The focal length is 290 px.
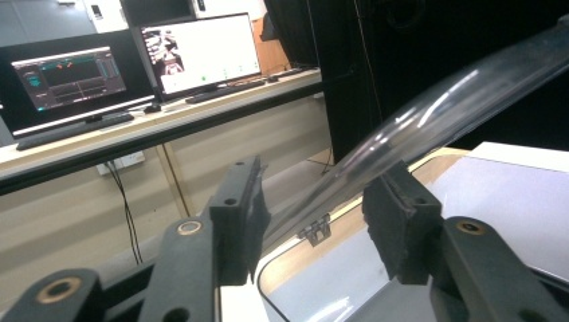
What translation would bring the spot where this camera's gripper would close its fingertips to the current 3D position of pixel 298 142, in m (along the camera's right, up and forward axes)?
(0.070, 0.117, 1.611)

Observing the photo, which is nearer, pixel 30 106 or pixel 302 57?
pixel 30 106

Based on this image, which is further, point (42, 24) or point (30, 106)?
point (42, 24)

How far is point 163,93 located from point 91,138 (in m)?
0.543

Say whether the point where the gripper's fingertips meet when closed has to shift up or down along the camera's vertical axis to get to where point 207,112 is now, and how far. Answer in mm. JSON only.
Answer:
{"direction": "up", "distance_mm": 206}

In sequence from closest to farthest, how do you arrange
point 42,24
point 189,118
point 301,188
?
point 189,118
point 301,188
point 42,24

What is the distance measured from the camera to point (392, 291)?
264mm

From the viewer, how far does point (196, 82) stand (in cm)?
159.1

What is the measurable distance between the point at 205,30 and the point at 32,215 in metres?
1.140

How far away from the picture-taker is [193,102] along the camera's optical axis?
4.762ft

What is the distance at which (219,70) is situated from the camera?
163.9cm

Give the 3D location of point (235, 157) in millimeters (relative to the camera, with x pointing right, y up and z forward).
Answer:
(-253, 19, 1496)

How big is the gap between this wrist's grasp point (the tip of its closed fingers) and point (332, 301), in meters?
0.165

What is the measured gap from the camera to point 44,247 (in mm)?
1062

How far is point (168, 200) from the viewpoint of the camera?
1314 mm

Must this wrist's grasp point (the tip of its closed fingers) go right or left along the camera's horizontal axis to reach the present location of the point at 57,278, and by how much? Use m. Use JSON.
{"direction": "left", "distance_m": 0.054}

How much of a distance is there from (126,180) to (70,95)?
1.701 feet

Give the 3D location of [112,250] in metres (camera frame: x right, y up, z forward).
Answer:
(-0.717, -0.369, 1.200)

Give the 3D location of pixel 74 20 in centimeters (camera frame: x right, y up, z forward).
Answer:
(-241.8, 161.5, 331.8)

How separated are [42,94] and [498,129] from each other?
6.281 feet

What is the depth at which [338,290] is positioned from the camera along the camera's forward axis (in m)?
0.239

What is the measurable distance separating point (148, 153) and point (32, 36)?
3.138 metres

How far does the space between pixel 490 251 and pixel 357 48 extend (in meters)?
1.378

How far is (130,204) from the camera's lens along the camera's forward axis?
3.970 ft

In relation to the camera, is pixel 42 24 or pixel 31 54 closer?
pixel 31 54

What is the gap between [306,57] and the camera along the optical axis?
1.949m

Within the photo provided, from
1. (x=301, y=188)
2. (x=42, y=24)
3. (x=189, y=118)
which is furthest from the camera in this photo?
(x=42, y=24)
